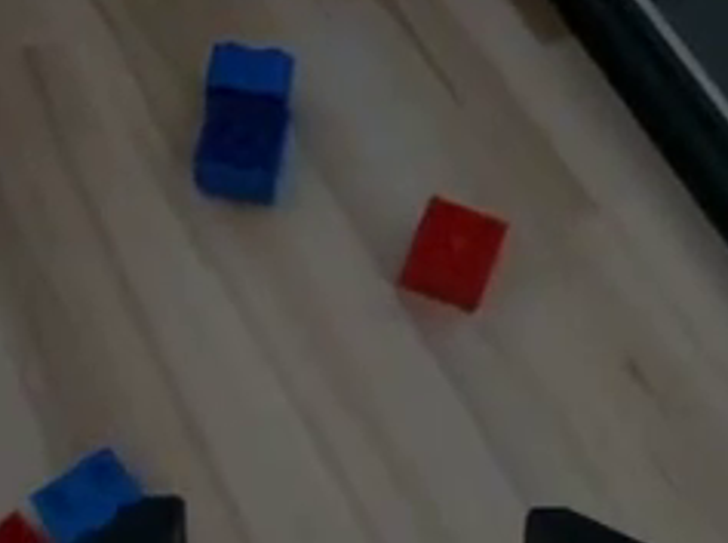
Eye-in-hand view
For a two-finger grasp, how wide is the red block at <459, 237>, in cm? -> Roughly 3.1 cm.
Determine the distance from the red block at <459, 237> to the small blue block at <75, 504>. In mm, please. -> Roughly 170 mm.
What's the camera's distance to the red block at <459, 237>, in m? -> Roughly 0.374 m.
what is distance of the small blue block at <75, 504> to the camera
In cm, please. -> Roughly 33.3 cm.
